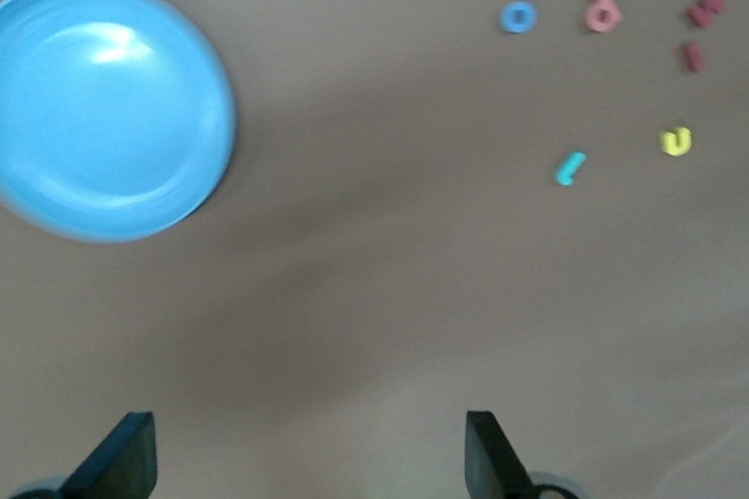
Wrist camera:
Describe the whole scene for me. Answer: A shiny blue plate sits at the upper left on a plain brownish-grey surface, partly cut off by the frame. Several small colourful letter- or number-like pieces are scattered at the upper right, in blue, pink, dark red, yellow and turquoise. Two dark gripper fingers show at the bottom edge.
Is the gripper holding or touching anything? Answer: No, nothing between the fingers.
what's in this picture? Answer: A wrist-camera view of a brownish-grey surface with a blue plate, some small colourful character-shaped pieces and two dark gripper fingers.
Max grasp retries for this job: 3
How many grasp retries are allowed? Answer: Up to 3 grasp retries are allowed.
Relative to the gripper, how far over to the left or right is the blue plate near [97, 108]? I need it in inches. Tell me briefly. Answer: My estimate is 7.4 inches to the left.
